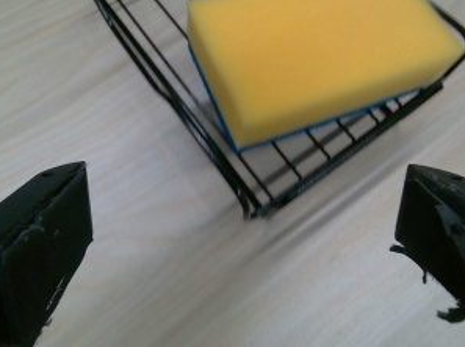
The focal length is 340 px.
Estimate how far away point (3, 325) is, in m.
0.060
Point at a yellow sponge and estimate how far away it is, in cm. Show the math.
Pixel: (315, 42)
Edge pixels: (206, 77), (427, 4)
Size in the image = √((427 − 206)² + (77 − 4)²) = 233 px
Real size ≈ 11.4 cm
Depth = focal length × real size / size in the image = 340 × 11.4 / 233 = 16.6 cm
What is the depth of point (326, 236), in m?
0.186
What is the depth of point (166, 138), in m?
0.203
